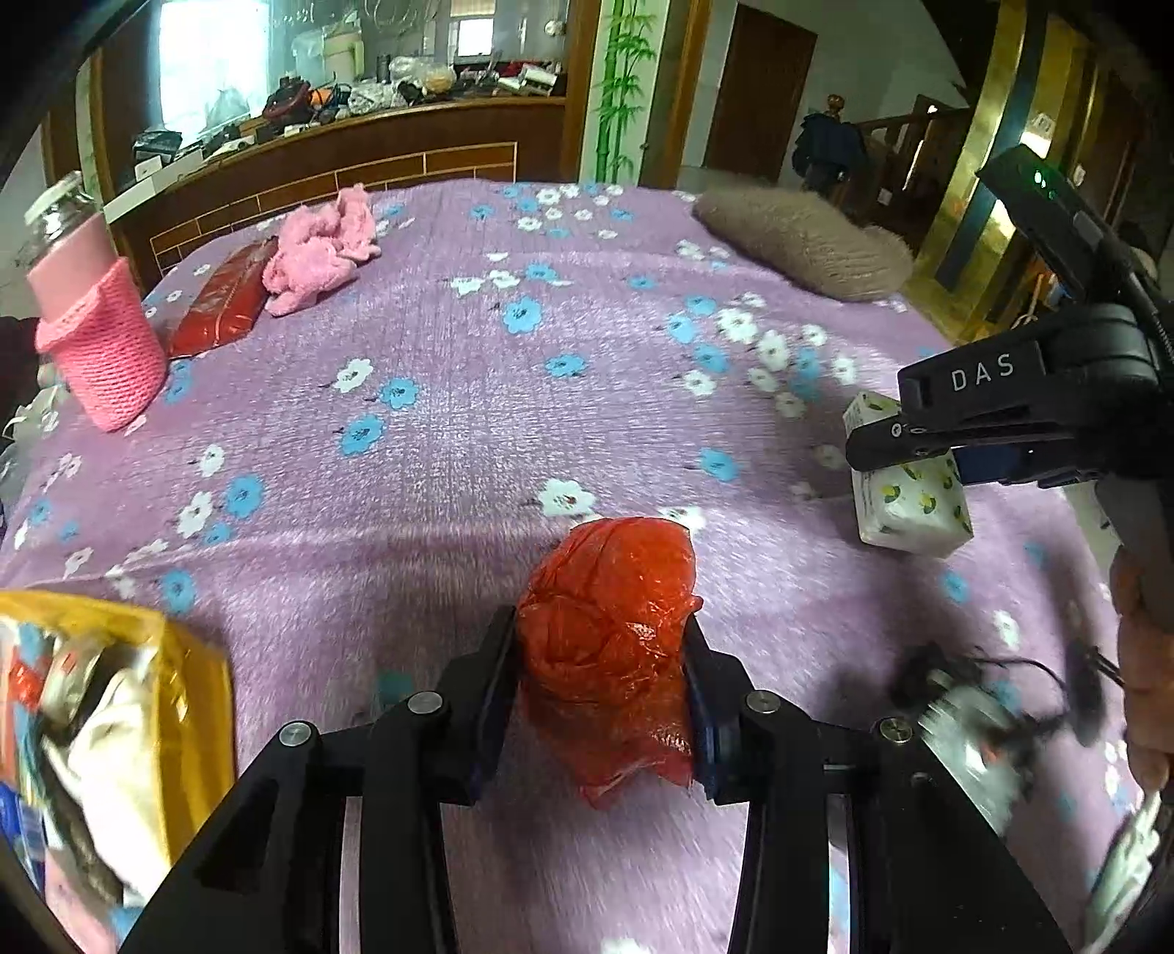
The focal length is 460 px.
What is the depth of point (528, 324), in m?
0.245
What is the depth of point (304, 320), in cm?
23.7
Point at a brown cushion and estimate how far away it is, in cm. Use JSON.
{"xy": [792, 233], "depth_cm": 31.6}
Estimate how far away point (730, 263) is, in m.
0.344
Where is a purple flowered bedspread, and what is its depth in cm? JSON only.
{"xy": [336, 488], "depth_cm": 17.0}
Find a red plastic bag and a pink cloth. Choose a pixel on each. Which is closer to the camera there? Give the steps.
Red plastic bag: at (605, 607), depth ≈ 10.2 cm
Pink cloth: at (320, 243), depth ≈ 25.4 cm
Depths: 10.2 < 25.4
Closer: red plastic bag
